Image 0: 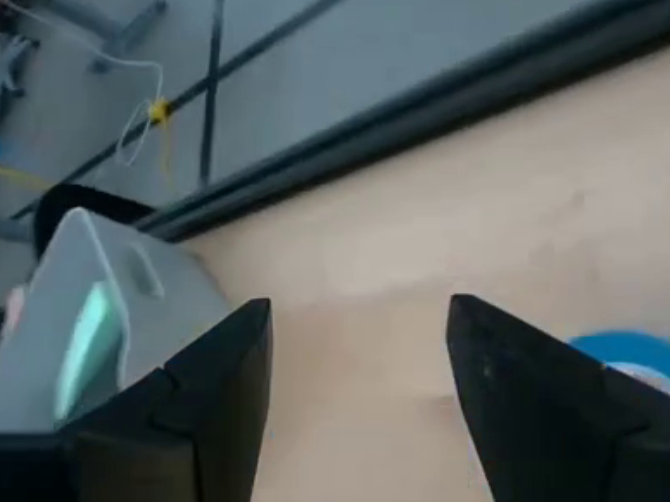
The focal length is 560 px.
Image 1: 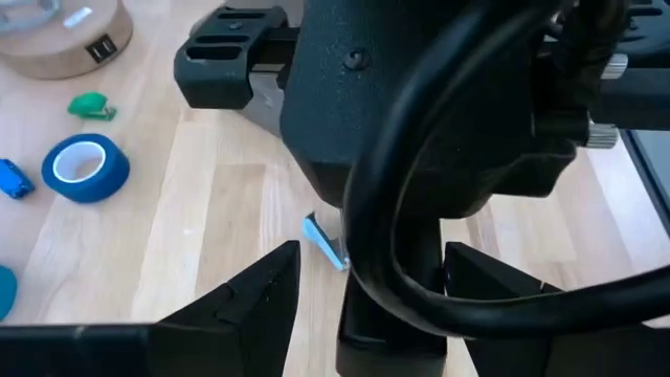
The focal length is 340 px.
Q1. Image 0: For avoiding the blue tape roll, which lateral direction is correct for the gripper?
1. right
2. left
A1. 2

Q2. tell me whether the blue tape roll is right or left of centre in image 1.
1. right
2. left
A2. 2

